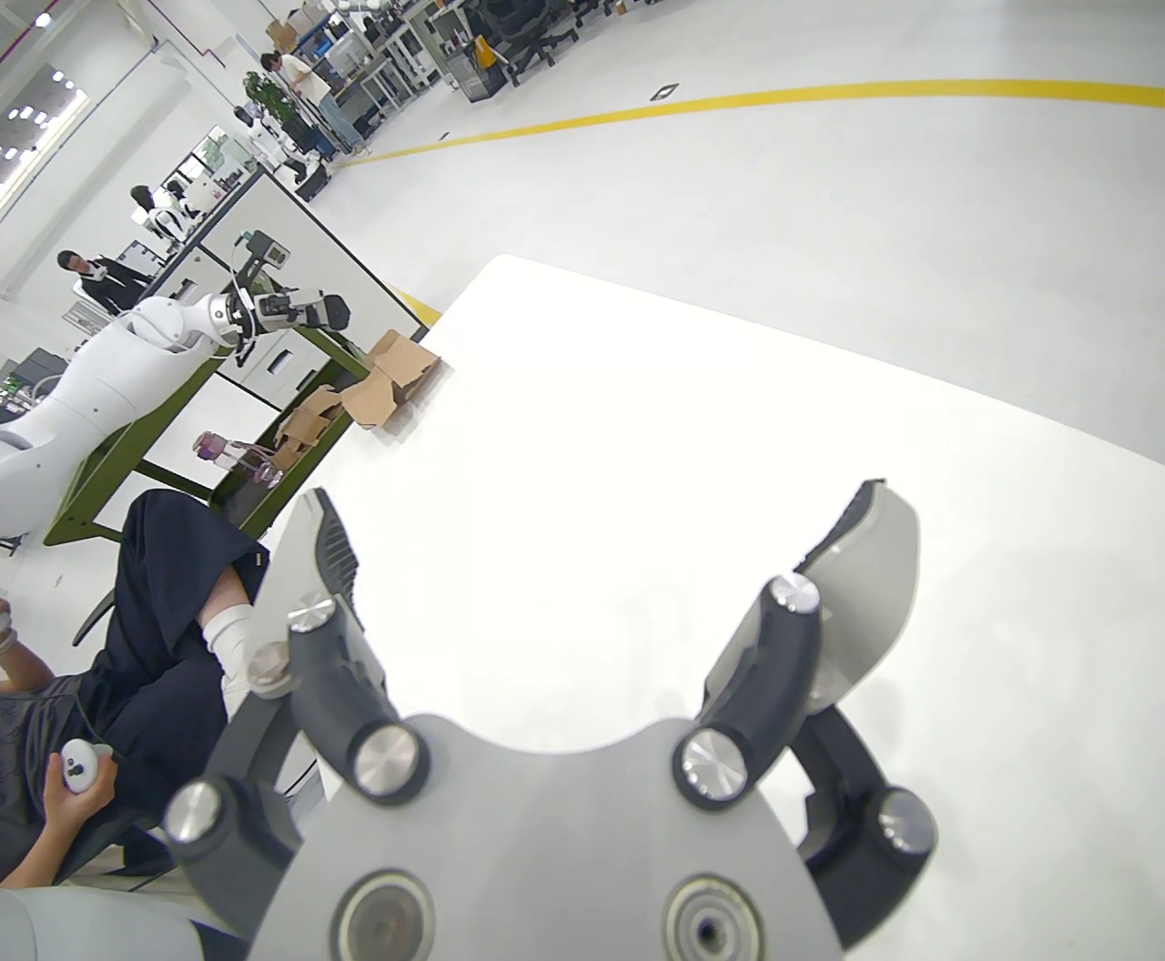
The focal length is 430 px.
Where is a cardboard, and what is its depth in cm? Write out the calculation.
Position in the image: (398, 361)
Opposite edges: (353, 418), (415, 343)
Span in pixels = √((415 - 353)² + (418 - 343)²) = 97 px
Physical span ≈ 14.3 cm
Distance from the camera = focal length × physical span / span in pixels = 430 × 14.3 / 97 = 63.4 cm
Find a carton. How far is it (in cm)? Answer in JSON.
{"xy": [305, 425], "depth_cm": 103.2}
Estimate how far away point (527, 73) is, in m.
3.33
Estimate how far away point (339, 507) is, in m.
0.61
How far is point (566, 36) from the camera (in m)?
3.06
